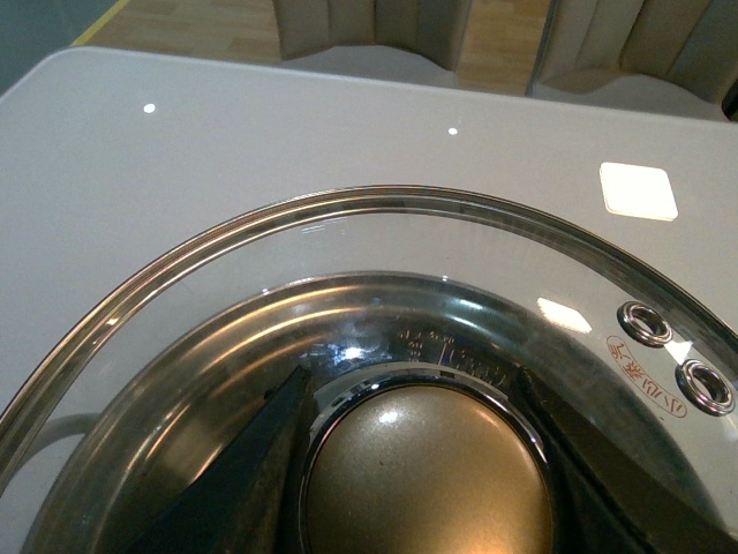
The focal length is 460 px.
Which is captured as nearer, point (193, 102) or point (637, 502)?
point (637, 502)

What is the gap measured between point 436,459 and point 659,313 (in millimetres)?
120

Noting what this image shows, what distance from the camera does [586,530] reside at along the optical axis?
0.068 m

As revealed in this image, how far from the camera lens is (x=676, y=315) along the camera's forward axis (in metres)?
0.156

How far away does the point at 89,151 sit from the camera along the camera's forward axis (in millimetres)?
486

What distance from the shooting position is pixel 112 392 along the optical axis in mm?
158

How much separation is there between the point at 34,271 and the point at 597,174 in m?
0.535

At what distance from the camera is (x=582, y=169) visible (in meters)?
0.470

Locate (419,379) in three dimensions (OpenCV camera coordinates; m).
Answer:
(0.010, 0.018, 0.086)

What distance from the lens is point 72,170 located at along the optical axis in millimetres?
469

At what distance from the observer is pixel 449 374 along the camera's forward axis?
3.50 inches

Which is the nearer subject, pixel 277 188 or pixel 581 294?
pixel 581 294

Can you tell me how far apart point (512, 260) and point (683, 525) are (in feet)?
0.418

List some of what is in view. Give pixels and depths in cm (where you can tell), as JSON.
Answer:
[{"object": "brass knob", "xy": [428, 473], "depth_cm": 7.8}, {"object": "glass lid", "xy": [231, 266]}]

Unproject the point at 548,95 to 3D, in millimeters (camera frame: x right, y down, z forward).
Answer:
(423, -441, 1073)

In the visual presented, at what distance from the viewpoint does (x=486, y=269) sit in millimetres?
181

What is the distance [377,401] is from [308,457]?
0.015 meters

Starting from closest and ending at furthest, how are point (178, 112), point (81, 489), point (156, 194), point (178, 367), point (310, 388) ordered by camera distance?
point (310, 388) → point (81, 489) → point (178, 367) → point (156, 194) → point (178, 112)
